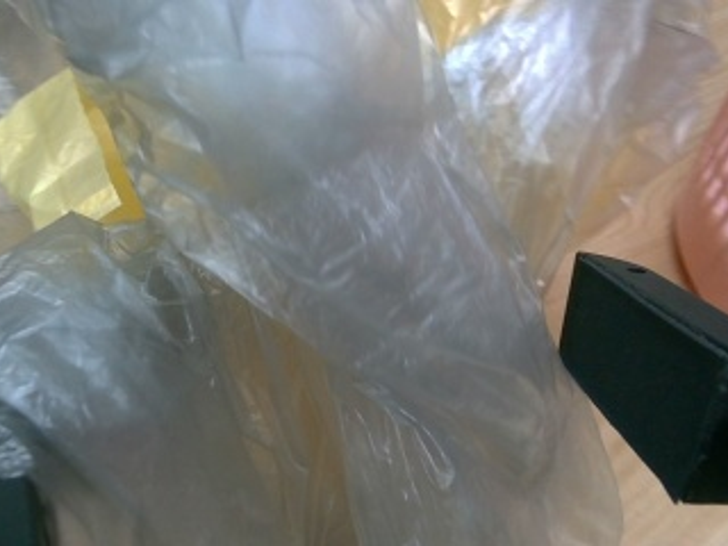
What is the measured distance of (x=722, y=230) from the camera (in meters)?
0.19

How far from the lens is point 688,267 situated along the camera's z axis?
0.703ft

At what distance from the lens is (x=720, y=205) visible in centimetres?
19.3

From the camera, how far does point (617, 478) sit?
0.555ft

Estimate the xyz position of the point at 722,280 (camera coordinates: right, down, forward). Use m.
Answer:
(0.138, 0.003, 0.197)

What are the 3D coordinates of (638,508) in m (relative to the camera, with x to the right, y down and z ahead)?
(0.089, 0.077, 0.165)

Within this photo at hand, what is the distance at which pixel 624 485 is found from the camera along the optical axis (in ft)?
0.55

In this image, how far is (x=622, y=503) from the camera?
165mm

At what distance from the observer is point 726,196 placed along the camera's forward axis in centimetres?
18.9

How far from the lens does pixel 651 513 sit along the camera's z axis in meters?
0.16

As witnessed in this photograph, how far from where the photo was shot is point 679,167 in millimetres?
253
